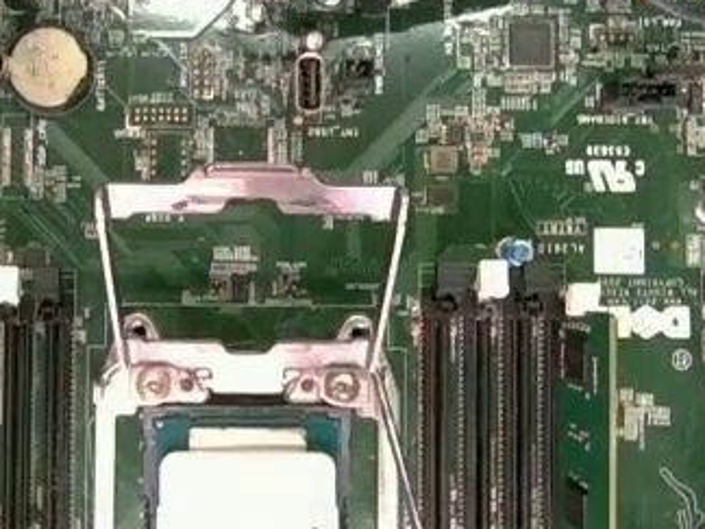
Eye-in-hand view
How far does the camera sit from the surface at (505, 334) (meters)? approx. 0.224 meters
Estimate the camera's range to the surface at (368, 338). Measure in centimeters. approx. 22.1 centimeters
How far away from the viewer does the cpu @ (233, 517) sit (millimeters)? approx. 211 millimeters
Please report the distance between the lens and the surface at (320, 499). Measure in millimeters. approx. 214 millimeters
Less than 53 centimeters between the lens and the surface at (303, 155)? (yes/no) yes
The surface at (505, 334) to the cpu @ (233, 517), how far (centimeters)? approx. 8.1 centimeters
